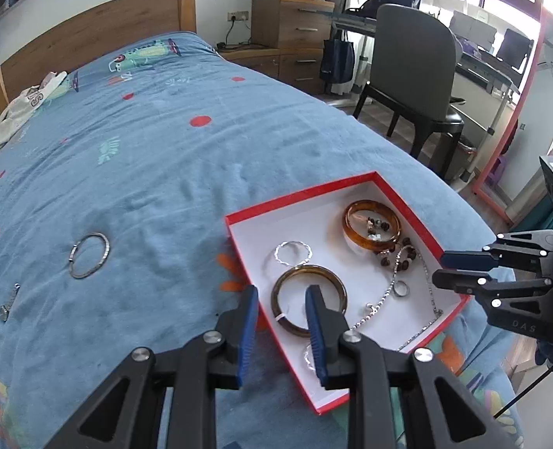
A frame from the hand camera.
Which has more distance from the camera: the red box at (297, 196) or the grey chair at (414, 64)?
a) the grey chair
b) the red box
a
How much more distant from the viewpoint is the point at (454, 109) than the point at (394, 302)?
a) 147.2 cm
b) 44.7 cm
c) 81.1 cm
c
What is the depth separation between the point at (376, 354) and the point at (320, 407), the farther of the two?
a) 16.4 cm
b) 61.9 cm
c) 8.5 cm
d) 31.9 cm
c
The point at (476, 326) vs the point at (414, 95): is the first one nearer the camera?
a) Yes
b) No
a
